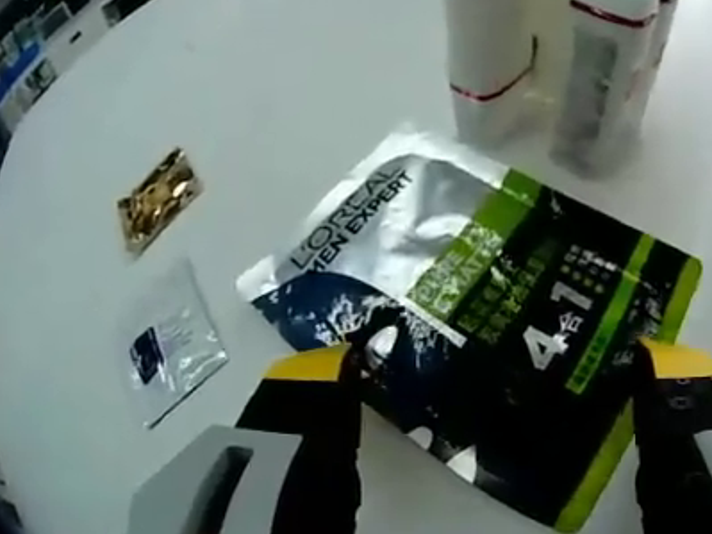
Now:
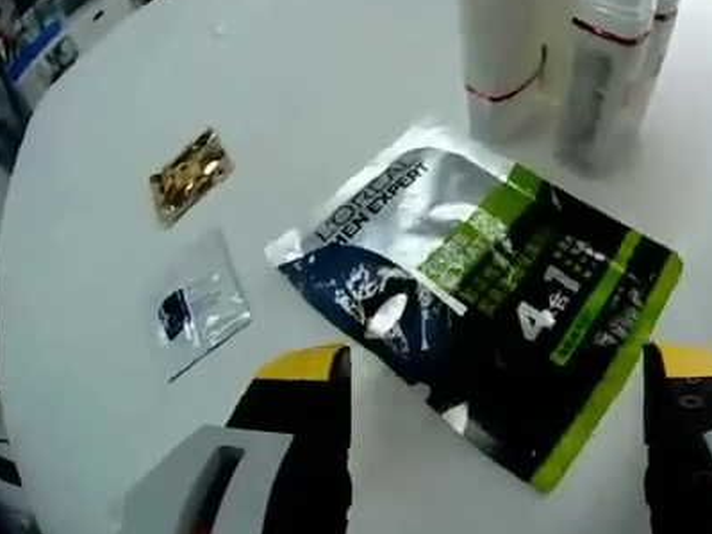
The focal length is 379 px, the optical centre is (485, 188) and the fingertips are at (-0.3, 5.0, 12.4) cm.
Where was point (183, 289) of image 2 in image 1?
[154, 328]
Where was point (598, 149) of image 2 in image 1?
[601, 147]
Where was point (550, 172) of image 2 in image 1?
[548, 175]
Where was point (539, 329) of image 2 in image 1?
[551, 356]
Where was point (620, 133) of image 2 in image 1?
[622, 128]
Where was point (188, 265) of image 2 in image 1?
[158, 300]
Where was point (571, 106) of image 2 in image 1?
[571, 100]
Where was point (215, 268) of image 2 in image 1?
[186, 304]
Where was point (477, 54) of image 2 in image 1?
[463, 49]
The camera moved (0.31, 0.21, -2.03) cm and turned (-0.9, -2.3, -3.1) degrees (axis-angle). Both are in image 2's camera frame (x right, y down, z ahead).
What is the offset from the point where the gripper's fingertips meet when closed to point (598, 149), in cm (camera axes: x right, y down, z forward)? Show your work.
Same point in image 1: (601, 147)
Lens distortion: small
With the camera's turn undone = (601, 147) rotated by (0.9, 2.3, 3.1) degrees = (620, 147)
Parallax in x = 620 - 598 = 22 px
Pixels from centre = 620 - 485 = 135 px
Depth = (focal length × move right - pixels from centre × move ahead) / parallax = (379 × 0.31 - 135 × (-2.03)) / 22 = (117.49 - (-274.05)) / 22 = 391.54 / 22 = 17.8 cm
Right of the camera ≈ 5.5 cm
Down from the camera ≈ -1.9 cm
Offset = (right, down, depth) - fingertips = (5.5, -1.9, 17.8) - (-0.3, 5.0, 12.4) = (5.8, -6.9, 5.4) cm
Would closing now pinch that exact spot? no
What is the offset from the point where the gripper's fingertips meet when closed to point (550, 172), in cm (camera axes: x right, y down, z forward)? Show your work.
Same point in image 1: (548, 175)
Lens distortion: small
With the camera's turn undone = (548, 175) rotated by (0.9, 2.3, 3.1) degrees = (565, 173)
Parallax in x = 565 - 550 = 15 px
Pixels from centre = 565 - 485 = 80 px
Depth = (focal length × move right - pixels from centre × move ahead) / parallax = (379 × 0.31 - 80 × (-2.03)) / 15 = (117.49 - (-162.4)) / 15 = 279.89 / 15 = 18.7 cm
Right of the camera = (x - centre x) × depth / focal length = (550 - 485) × 18.7 / 379 = 3.2 cm
Down from the camera = (y - centre y) × depth / focal length = (172 - 188) × 18.7 / 379 = -0.8 cm
Offset = (right, down, depth) - fingertips = (3.2, -0.8, 18.7) - (-0.3, 5.0, 12.4) = (3.5, -5.8, 6.3) cm
Would closing now pinch that exact spot? no
